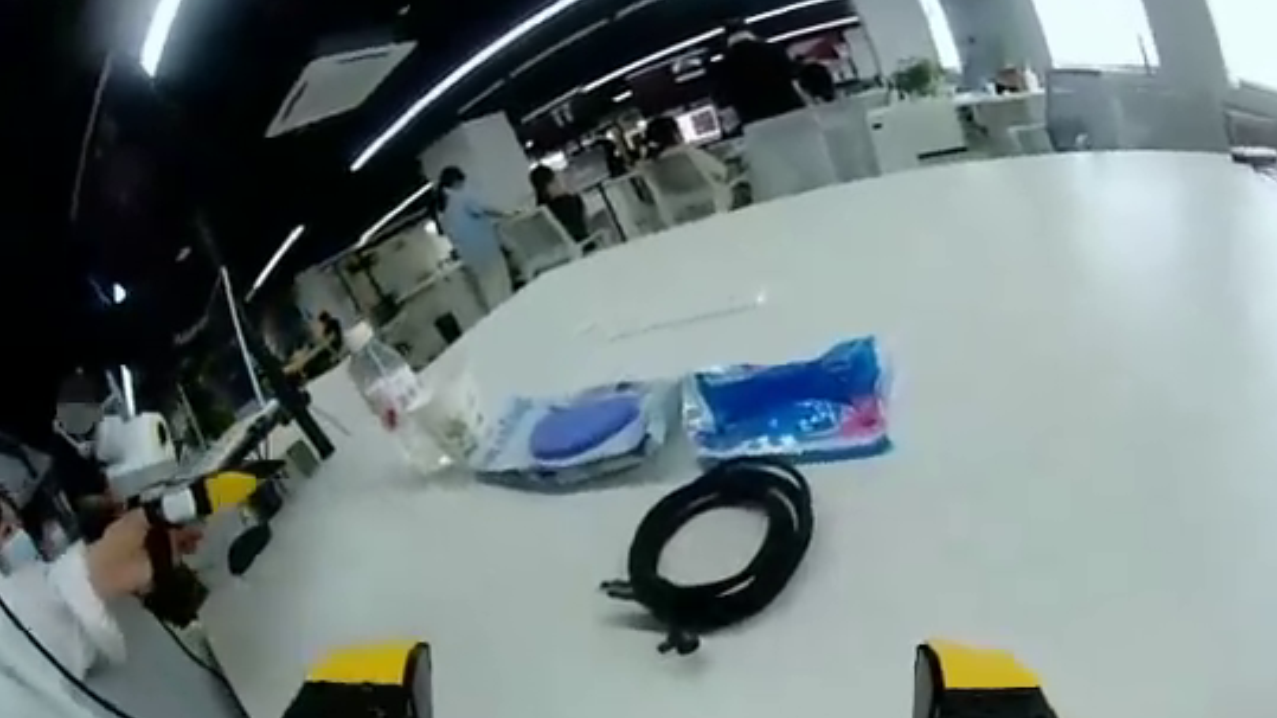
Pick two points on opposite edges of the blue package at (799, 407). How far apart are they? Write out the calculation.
Physical size ≈ 13.3 cm
Edge pixels: (688, 428), (886, 392)
Apparent size = √((886 − 688)² + (428 − 392)²) = 201 px
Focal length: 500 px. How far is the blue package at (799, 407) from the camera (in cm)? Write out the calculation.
Distance from the camera = focal length × physical size ÷ apparent size = 500 × 13.3 ÷ 201 = 33.1 cm
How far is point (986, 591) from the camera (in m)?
0.17
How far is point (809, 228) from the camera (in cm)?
70.2
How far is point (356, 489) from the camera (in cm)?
56.7
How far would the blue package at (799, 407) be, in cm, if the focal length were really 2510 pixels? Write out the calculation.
Distance from the camera = focal length × physical size ÷ apparent size = 2510 × 13.3 ÷ 201 = 166.1 cm
